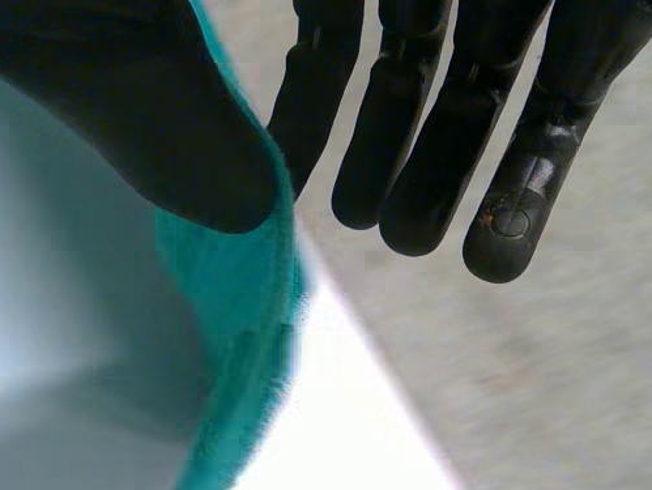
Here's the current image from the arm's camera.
The photo places point (x=375, y=16) at a depth of 67.0 cm.
By my estimate, point (x=349, y=272) is 68.4 cm from the camera.
Seen from the camera, point (x=616, y=118) lies at a depth of 56.5 cm.
From where the picture was taken, point (x=616, y=435) is about 56.2 cm away.
